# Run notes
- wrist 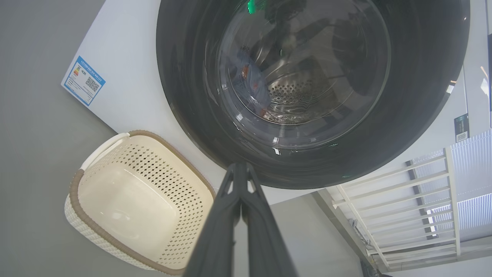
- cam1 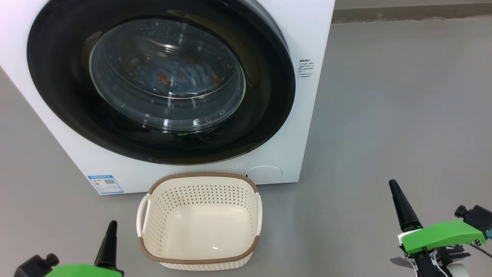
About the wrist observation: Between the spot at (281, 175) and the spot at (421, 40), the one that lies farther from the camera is the spot at (281, 175).
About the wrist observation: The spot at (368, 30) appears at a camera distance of 28.0 centimeters.
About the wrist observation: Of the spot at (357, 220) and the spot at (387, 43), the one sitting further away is the spot at (357, 220).
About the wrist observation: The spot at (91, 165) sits 31.3 centimeters from the camera.
